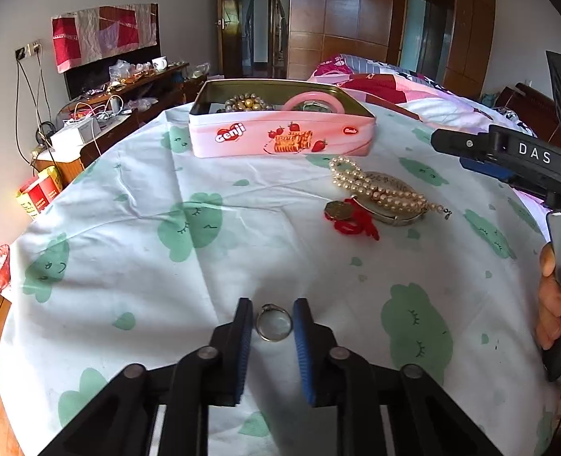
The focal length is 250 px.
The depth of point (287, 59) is 252.7 centimetres.
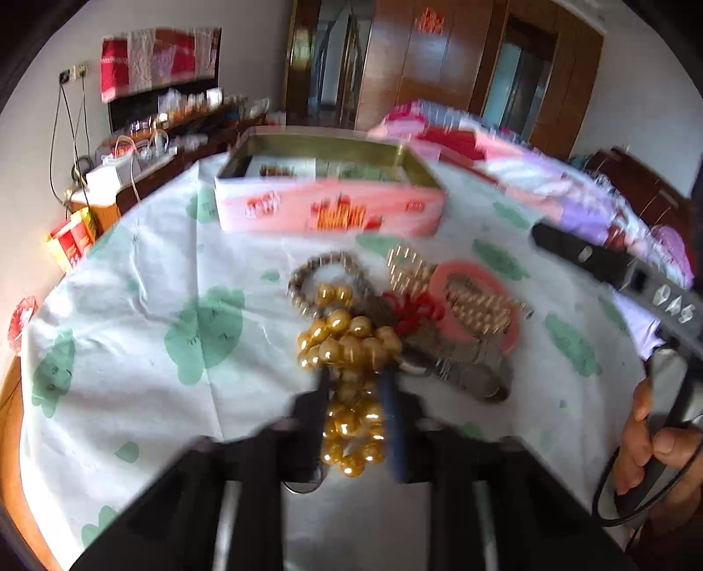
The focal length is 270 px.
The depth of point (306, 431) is 7.7 centimetres.
